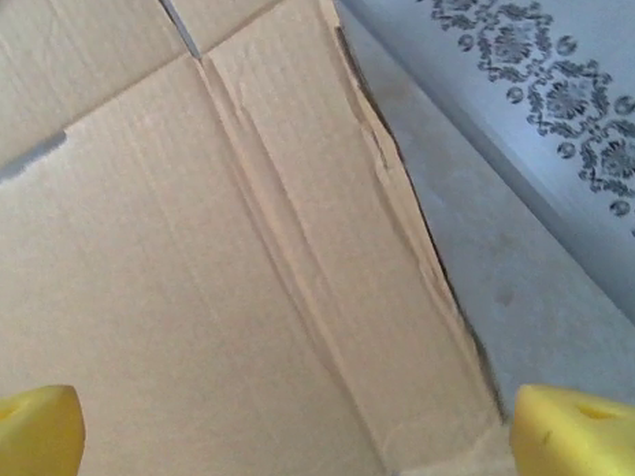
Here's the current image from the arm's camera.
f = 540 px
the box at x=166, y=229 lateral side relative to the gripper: left
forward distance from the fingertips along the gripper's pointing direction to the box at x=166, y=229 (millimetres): 87
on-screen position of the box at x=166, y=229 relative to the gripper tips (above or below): above
